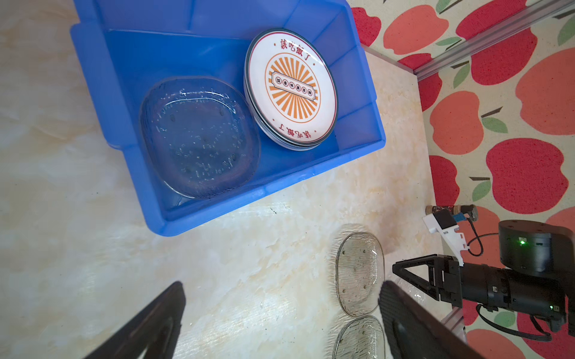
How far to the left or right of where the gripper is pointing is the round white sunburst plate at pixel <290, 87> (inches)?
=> right: 0.6 inches
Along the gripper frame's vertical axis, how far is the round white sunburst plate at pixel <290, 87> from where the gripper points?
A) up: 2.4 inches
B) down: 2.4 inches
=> A)
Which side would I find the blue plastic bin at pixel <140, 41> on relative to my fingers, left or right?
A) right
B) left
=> B)
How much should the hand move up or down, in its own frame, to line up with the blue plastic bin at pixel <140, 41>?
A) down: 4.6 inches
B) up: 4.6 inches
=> B)
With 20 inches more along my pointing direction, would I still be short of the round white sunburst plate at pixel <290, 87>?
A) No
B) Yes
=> A)
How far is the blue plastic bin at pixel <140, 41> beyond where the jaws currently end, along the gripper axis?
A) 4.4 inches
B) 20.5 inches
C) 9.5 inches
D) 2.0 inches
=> C)
